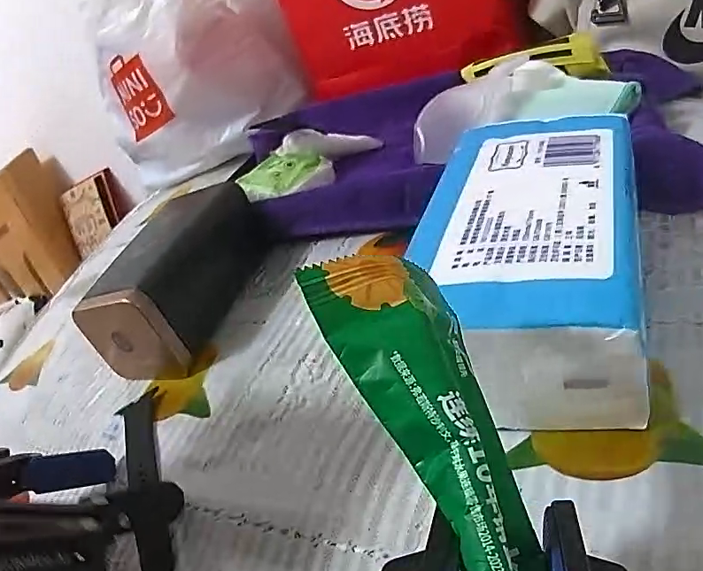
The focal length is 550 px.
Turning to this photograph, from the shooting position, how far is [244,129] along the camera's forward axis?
584mm

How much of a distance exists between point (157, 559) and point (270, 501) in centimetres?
6.4

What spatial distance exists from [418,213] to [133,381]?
21.5 centimetres

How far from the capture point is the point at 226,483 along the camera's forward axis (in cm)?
23.4

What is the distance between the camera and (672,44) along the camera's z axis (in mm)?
368

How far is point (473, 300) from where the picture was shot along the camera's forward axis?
0.173 metres

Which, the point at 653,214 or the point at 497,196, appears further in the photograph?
the point at 653,214

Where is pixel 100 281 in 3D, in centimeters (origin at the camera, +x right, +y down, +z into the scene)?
(-16.7, -0.9, 33.4)

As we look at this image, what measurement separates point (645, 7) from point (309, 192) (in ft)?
1.019

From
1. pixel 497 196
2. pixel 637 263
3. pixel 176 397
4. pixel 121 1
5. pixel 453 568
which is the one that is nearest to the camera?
pixel 453 568

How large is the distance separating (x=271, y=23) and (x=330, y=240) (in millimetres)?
420

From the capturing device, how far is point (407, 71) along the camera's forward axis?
519mm

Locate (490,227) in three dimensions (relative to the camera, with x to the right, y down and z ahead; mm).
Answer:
(51, -22, 199)

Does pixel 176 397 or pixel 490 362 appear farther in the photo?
pixel 176 397

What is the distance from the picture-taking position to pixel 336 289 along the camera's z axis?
92 millimetres

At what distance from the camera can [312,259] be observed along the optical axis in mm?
359

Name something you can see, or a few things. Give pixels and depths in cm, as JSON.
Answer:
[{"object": "blue tissue pack", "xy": [539, 268], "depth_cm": 17.1}, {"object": "white Miniso bag", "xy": [167, 38], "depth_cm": 51.1}, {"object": "green snack packet", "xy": [441, 445], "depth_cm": 8.9}, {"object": "purple cloth", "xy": [352, 189], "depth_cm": 33.6}]

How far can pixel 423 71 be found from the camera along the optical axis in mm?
512
